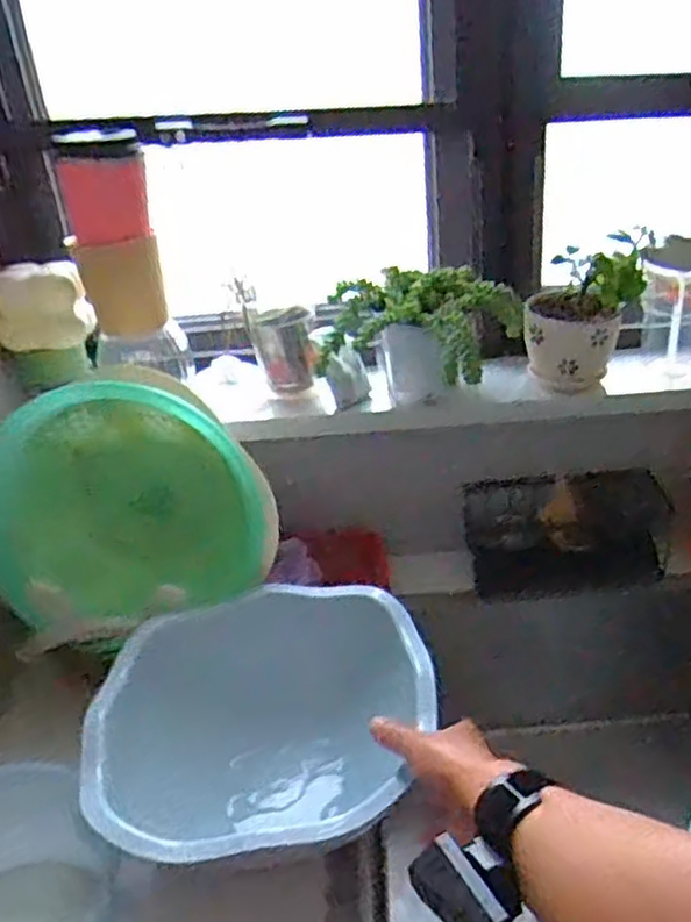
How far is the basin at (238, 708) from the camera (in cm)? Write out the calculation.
Opposite edges: (83, 719), (440, 719)
Real span ≈ 29.9 cm
Apparent span = 440 - 83 = 357 px
Focal length ≈ 800 px
Distance from the camera = focal length · real span / apparent span = 800 · 29.9 / 357 = 67.0 cm
